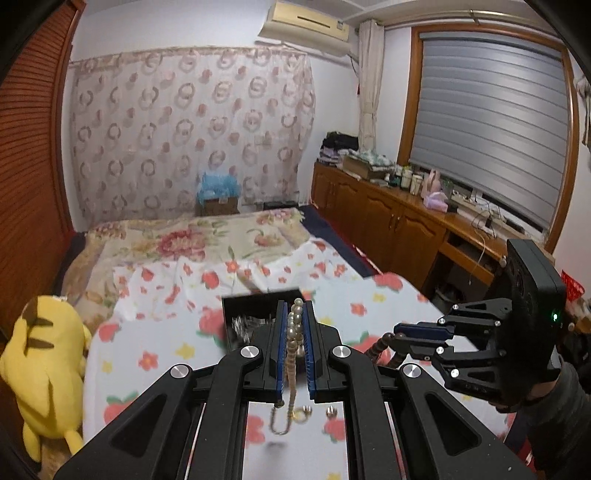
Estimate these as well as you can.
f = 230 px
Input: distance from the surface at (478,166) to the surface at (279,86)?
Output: 180.2 cm
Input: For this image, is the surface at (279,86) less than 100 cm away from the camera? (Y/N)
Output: N
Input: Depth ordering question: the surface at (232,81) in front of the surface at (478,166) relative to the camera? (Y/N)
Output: N
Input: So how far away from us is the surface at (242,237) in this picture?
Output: 119.5 cm
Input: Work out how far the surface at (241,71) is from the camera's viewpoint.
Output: 147.0 cm
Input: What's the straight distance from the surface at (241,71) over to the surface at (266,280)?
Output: 182.3 cm
